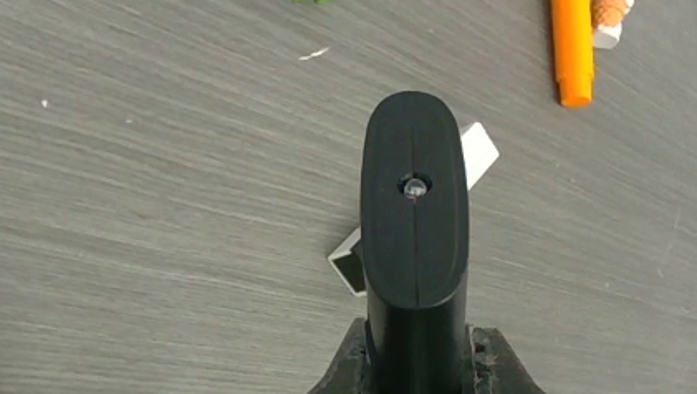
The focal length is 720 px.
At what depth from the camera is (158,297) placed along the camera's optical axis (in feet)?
1.119

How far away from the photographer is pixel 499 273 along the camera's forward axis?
0.491 metres

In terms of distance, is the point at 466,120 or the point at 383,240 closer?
the point at 383,240

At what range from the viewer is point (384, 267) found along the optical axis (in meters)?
0.093

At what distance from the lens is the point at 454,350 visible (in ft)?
0.323

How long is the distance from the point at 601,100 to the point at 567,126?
7.5cm

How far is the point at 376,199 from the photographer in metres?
0.098

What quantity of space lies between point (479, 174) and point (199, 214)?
0.626ft

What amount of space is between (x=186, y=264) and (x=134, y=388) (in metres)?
0.062

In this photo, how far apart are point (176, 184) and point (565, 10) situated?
0.386m

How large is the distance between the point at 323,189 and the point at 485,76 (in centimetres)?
19.2

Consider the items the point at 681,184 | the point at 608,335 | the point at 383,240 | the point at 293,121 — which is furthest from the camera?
the point at 681,184

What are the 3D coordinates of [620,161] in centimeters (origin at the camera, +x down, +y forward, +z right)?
(-3.3, 63.6, 25.0)

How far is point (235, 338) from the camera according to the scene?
35.8 cm

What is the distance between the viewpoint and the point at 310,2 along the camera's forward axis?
0.449 m

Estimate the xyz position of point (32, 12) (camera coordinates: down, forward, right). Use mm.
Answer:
(-81, 344, -138)

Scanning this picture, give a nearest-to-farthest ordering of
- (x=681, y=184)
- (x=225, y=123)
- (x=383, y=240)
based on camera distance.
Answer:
(x=383, y=240)
(x=225, y=123)
(x=681, y=184)

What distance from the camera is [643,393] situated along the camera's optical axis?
565mm

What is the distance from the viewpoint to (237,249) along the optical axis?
0.373 metres

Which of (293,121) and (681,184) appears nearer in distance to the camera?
(293,121)

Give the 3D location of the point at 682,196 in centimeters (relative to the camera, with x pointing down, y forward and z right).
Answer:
(-0.2, 70.0, 34.5)

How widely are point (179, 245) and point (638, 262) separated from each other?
42.7 centimetres

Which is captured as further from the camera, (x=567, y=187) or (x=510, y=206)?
(x=567, y=187)
